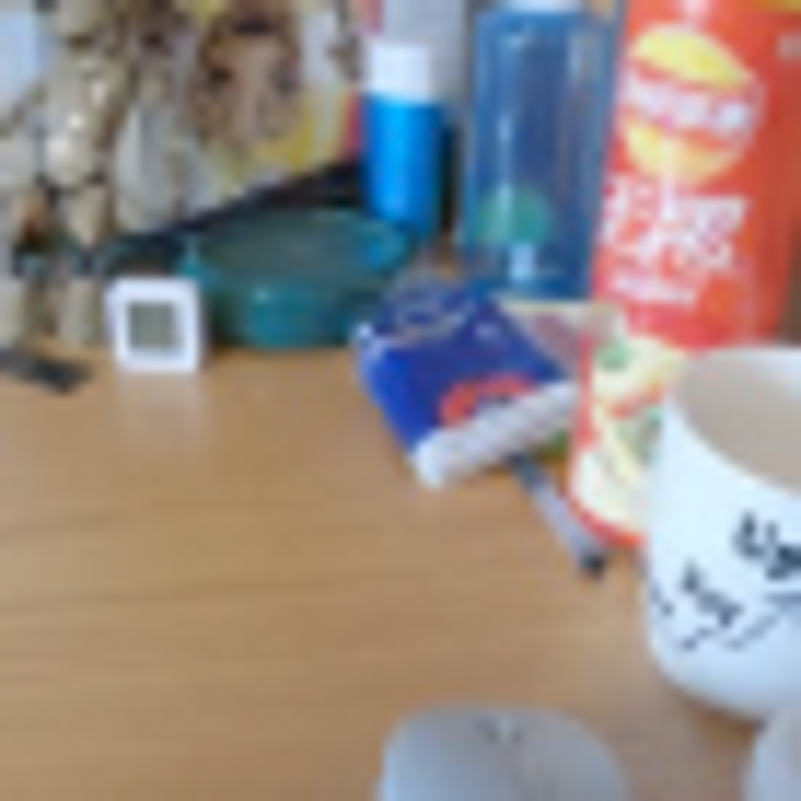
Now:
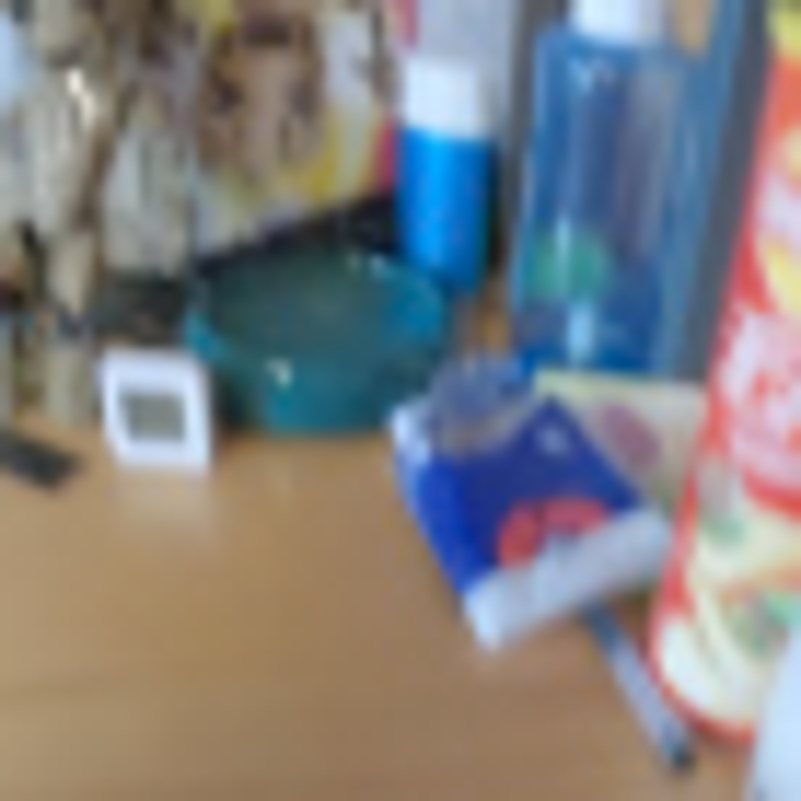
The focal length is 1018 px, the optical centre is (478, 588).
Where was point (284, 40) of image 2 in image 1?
[266, 30]
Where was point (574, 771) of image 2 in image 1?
[501, 576]
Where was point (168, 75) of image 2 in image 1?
[168, 59]
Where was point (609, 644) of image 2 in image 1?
[533, 483]
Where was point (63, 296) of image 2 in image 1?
[78, 235]
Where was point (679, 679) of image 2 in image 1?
[590, 500]
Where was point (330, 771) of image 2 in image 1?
[294, 574]
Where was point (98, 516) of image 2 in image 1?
[104, 409]
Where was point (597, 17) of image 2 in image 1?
out of view
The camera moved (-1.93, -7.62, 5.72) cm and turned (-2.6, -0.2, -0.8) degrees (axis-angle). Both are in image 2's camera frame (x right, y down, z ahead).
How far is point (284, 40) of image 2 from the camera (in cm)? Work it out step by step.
Same point in image 1: (266, 30)
Lens distortion: too large to triangulate
Estimated depth ≈ 42.9 cm
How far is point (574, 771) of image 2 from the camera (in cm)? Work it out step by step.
Same point in image 1: (501, 576)
Lens distortion: small
Without the rotation = (501, 576) rotated by (2.6, 0.2, 0.8) degrees = (505, 530)
Disparity in y = 530 − 771 = -241 px
Pixels from centre = 530 − 588 = -58 px
Depth = (focal length × move down − pixels from centre × move ahead) ÷ disparity = (1018 × (-7.62) − (-58) × 5.72) ÷ (-241) = (-7757.16 − (-331.76)) ÷ (-241) = -7425.4 ÷ (-241) = 30.8 cm
